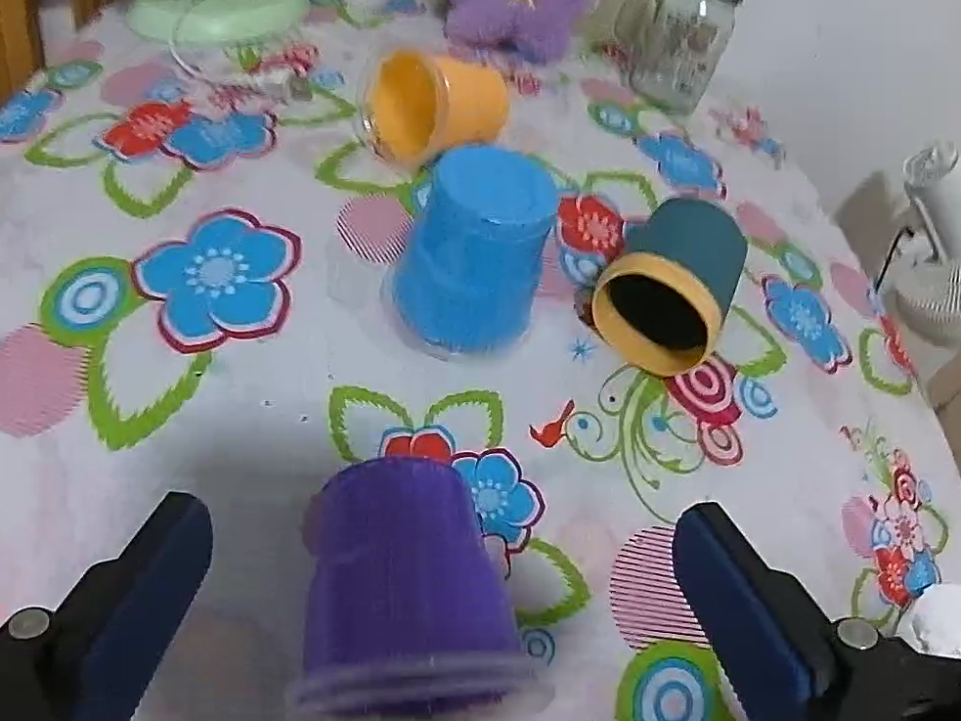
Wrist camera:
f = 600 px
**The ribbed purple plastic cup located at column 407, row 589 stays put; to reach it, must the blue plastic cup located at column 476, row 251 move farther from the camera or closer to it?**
closer

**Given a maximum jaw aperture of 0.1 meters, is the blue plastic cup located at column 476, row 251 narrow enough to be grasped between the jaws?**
yes

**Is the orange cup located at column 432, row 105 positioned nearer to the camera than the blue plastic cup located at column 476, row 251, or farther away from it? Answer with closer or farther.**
farther

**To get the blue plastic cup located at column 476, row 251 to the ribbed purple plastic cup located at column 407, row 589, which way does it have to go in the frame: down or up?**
down

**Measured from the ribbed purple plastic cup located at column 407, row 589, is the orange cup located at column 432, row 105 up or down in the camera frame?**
up

